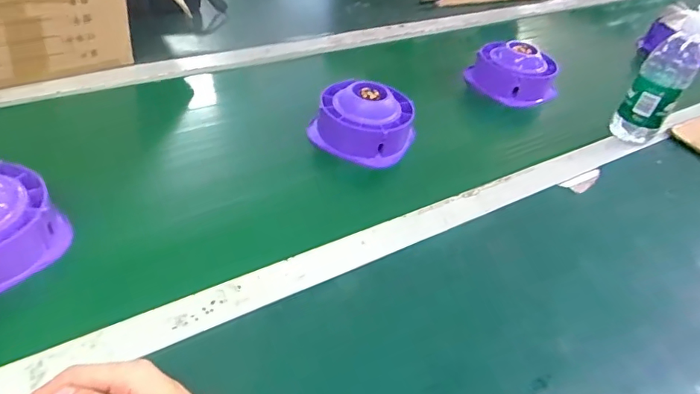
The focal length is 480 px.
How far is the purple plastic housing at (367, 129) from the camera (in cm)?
66.5
